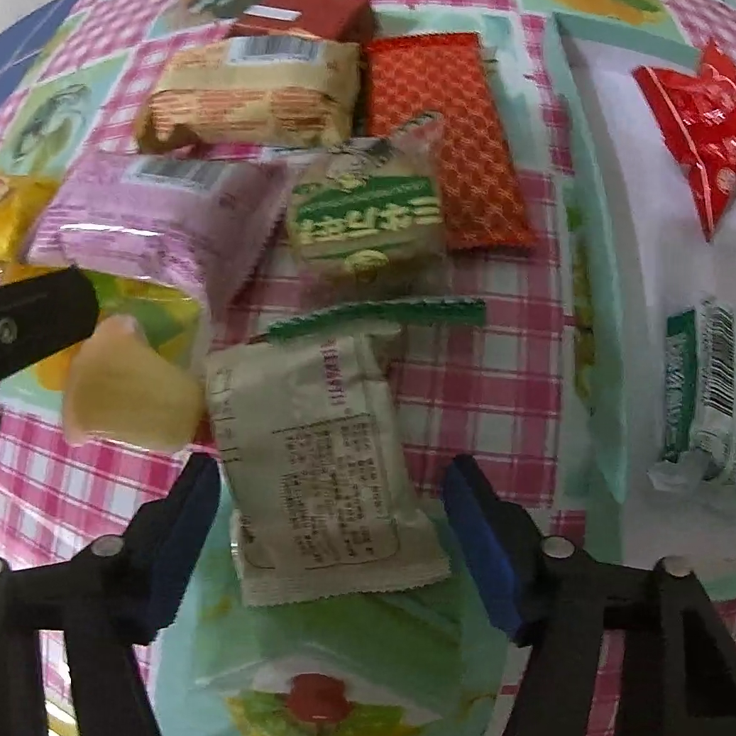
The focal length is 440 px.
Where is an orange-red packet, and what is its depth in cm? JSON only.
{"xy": [441, 136], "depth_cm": 13.8}
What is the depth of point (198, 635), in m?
0.12
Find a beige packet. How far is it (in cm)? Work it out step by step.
Pixel: (320, 456)
Edges: (228, 485), (404, 453)
Size in pixels = sqrt((404 - 228)^2 + (485 - 453)^2) = 179 px
Physical size: about 4.8 cm
Distance from the camera = focal length * physical size / size in pixels = 440 * 4.8 / 179 = 11.8 cm
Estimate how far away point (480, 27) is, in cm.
17.8
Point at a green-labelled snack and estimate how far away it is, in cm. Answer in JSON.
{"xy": [370, 214], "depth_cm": 12.7}
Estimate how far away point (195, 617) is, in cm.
12.2
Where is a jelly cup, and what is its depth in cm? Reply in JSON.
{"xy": [128, 392], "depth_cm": 11.8}
